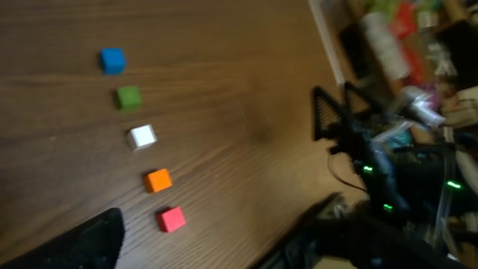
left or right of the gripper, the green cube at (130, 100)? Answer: Hmm, left.
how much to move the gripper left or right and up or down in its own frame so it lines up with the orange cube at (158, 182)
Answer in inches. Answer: Shift 4.6 inches to the left and 5.2 inches down.
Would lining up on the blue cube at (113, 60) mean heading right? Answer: no
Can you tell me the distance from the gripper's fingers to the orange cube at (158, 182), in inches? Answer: I'd put it at 10.2 inches.
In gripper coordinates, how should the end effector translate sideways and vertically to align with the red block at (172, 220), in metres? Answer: In gripper coordinates, pointing the fingers straight at the red block at (172, 220) calls for a shift of 0.095 metres to the left and 0.177 metres down.
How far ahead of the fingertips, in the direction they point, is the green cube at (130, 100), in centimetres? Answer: Close to 25.7 centimetres.
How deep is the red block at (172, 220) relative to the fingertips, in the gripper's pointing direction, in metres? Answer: Approx. 0.166 metres.
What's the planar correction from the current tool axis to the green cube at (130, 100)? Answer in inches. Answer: Aligning the claw with the green cube at (130, 100) in the gripper's own frame takes 6.6 inches to the left and 1.5 inches down.
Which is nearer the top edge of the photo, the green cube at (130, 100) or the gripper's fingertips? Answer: The green cube at (130, 100) is nearer the top of the photo than the gripper's fingertips.
